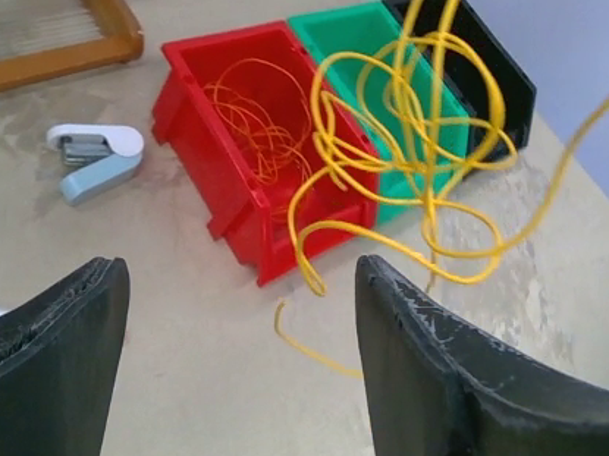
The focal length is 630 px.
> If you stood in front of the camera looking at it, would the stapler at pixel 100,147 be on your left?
no
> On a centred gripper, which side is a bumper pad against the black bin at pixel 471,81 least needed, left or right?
left
